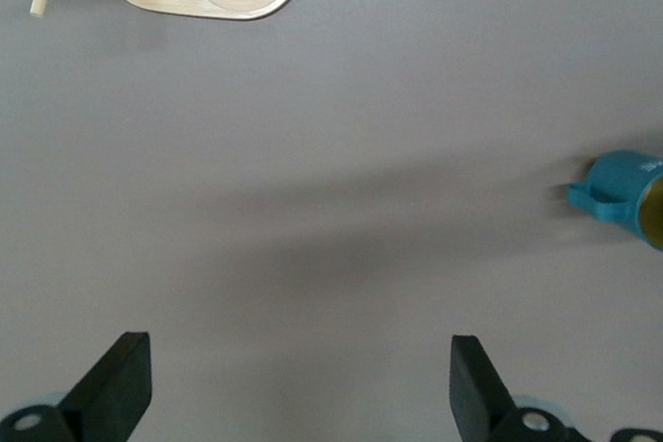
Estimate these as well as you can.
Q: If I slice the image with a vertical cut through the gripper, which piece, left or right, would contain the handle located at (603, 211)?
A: right
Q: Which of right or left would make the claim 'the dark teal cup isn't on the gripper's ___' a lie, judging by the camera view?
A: right
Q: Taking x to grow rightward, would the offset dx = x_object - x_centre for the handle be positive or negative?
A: positive
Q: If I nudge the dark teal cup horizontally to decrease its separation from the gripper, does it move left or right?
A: left
